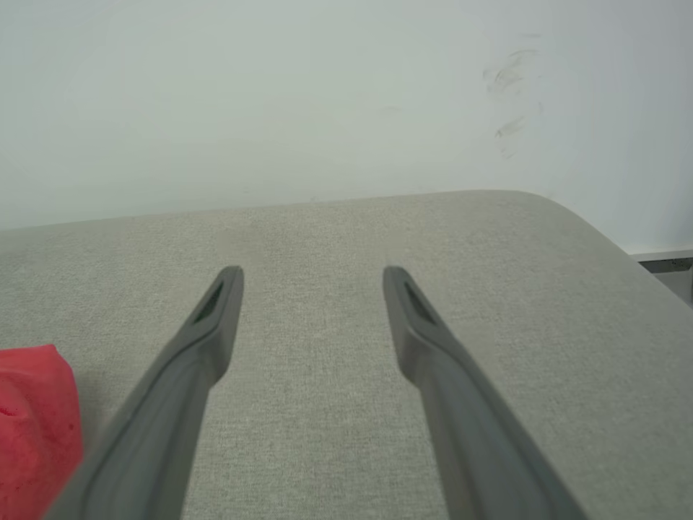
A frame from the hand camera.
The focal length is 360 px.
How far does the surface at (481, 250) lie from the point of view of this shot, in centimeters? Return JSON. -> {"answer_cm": 38.2}
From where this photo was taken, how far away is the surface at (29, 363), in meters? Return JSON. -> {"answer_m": 0.192}
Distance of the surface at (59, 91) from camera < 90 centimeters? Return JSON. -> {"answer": true}
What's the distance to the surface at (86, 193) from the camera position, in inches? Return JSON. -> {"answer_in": 24.9}
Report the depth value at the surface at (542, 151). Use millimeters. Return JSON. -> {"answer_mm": 681}
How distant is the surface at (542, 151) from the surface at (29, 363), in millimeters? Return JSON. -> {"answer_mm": 781}
